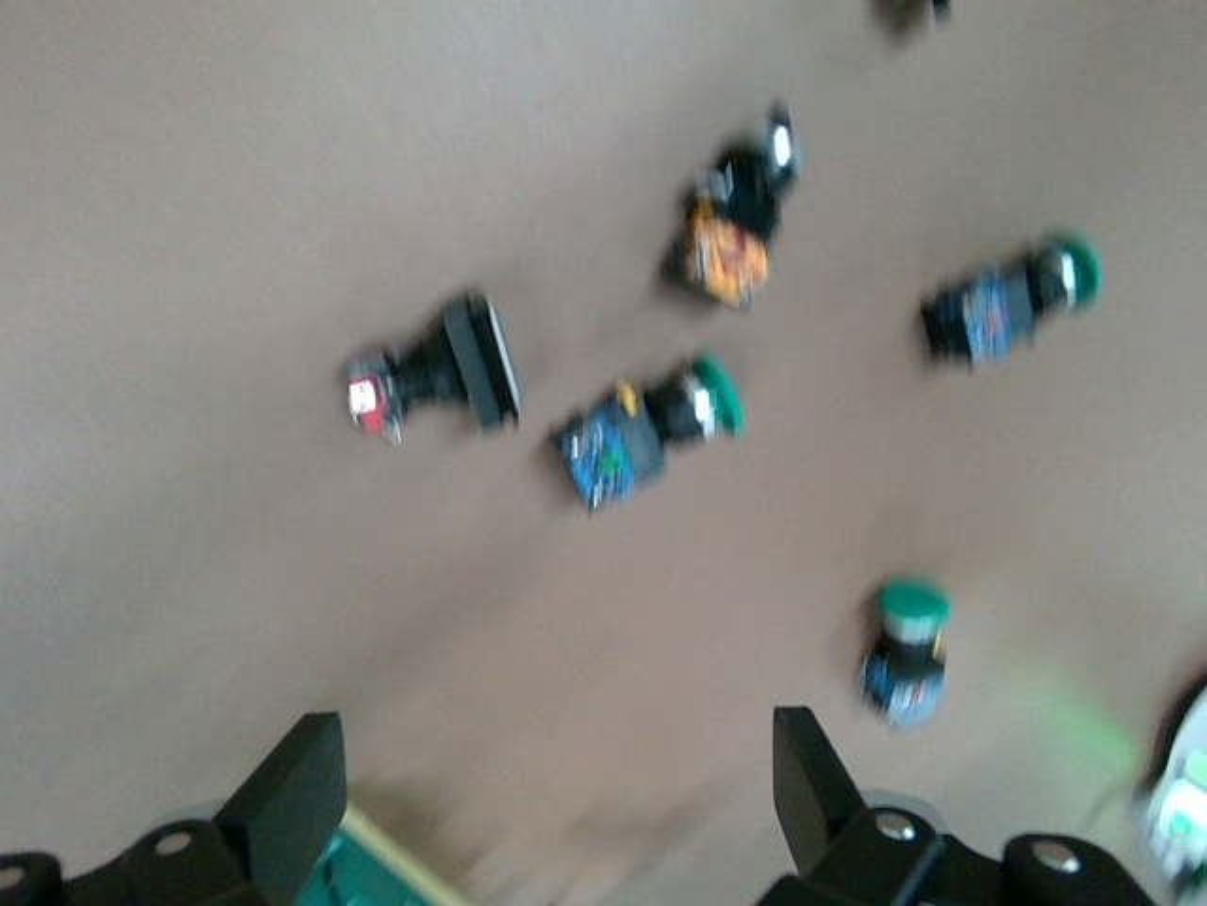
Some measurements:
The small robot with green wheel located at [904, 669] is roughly 1.5 in across.
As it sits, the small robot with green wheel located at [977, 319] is 1.2 in tall.
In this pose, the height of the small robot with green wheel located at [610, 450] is 1.3 in.
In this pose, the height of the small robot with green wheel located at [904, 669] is 1.2 in.
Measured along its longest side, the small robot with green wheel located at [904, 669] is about 3.4 in.
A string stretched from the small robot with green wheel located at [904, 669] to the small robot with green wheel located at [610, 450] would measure 9.0 in.
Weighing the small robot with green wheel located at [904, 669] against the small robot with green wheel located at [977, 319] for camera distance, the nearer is the small robot with green wheel located at [977, 319].
